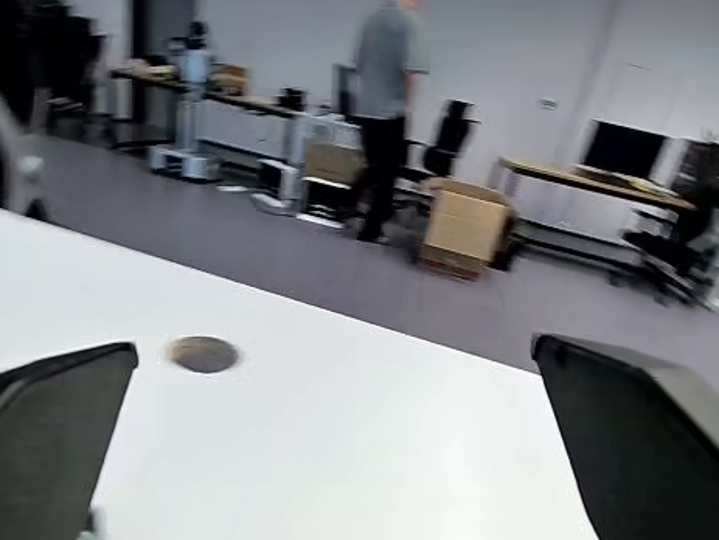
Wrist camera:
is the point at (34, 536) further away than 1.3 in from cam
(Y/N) Y
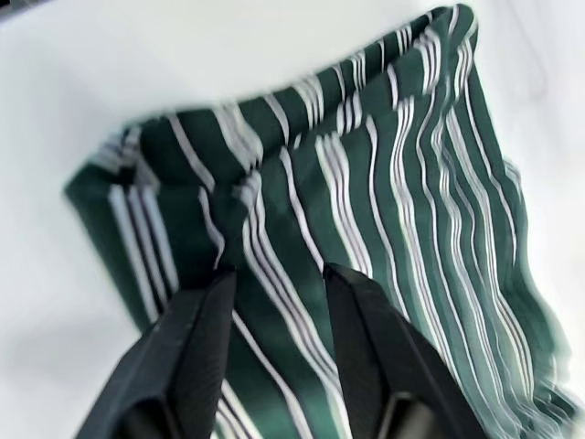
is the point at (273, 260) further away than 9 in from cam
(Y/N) N
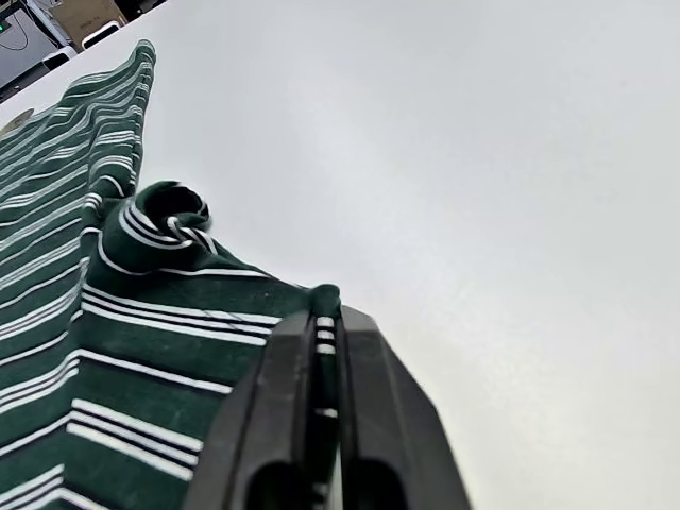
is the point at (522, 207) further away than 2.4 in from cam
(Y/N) Y
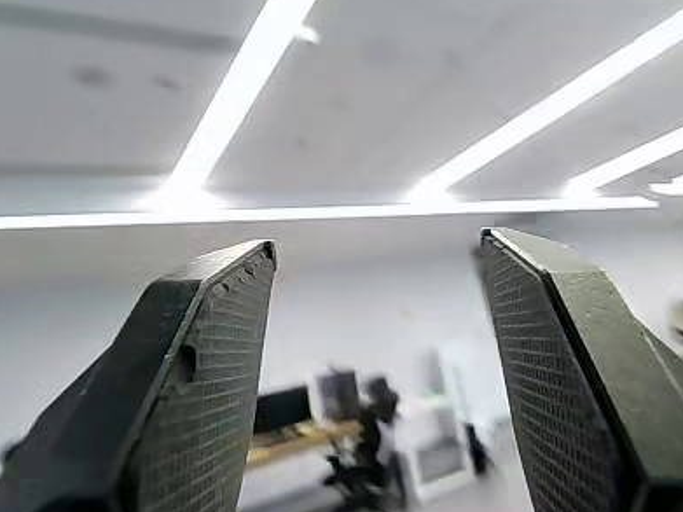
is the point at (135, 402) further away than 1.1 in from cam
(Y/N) Y
